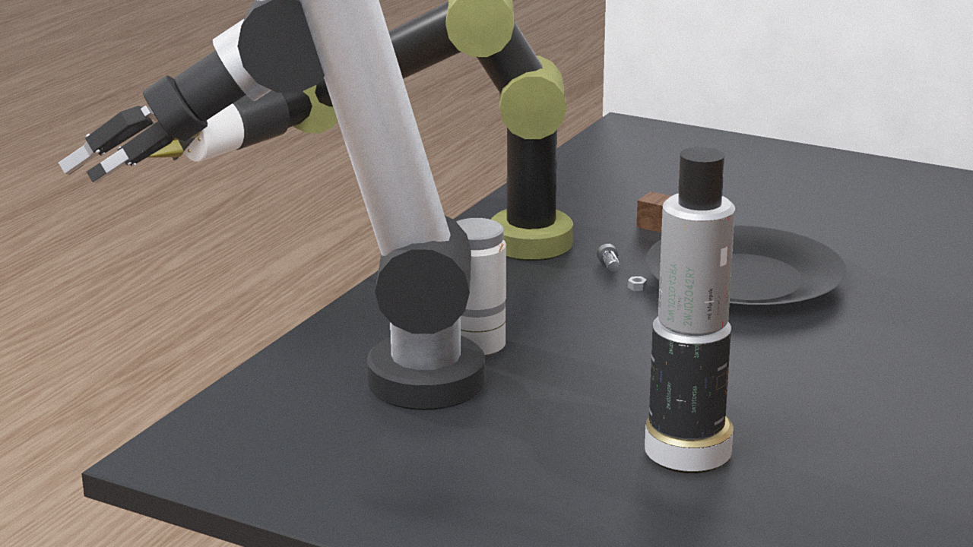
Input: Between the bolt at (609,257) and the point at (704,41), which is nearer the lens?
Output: The bolt at (609,257) is nearer the lens.
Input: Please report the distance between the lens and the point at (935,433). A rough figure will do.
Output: Roughly 6 ft.
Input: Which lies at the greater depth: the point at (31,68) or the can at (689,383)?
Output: The point at (31,68) sits farther back.
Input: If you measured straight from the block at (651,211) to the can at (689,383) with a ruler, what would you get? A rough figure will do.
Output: 2 ft
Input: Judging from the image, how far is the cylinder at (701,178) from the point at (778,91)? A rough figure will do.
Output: Roughly 3 ft in a straight line.
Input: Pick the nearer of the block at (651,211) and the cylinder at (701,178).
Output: The cylinder.
